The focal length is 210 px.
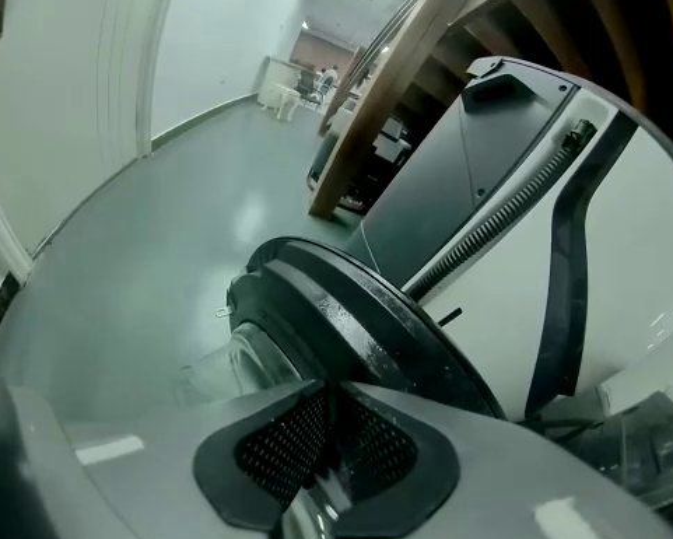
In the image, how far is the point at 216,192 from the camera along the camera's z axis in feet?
3.600

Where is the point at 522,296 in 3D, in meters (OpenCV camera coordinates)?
(0.279, 0.038, 0.256)

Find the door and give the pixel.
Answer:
(363, 315)

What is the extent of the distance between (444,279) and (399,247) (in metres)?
0.146

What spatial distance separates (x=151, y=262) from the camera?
0.693 metres

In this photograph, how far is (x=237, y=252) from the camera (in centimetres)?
92.1

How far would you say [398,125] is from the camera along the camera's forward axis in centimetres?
116.2

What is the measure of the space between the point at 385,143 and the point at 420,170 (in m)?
0.958

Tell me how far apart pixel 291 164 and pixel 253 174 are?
44.9cm

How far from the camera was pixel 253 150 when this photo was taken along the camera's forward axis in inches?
62.75

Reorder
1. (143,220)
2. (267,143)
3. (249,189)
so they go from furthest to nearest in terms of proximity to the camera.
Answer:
(267,143) → (249,189) → (143,220)

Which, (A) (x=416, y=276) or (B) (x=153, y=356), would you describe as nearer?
(A) (x=416, y=276)

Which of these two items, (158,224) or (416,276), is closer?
(416,276)

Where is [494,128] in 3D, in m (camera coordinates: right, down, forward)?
(0.291, -0.264, 0.296)

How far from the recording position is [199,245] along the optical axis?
0.846 metres

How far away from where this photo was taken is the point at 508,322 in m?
0.269

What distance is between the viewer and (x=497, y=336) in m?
0.282

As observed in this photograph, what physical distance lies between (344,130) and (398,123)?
40.3 cm
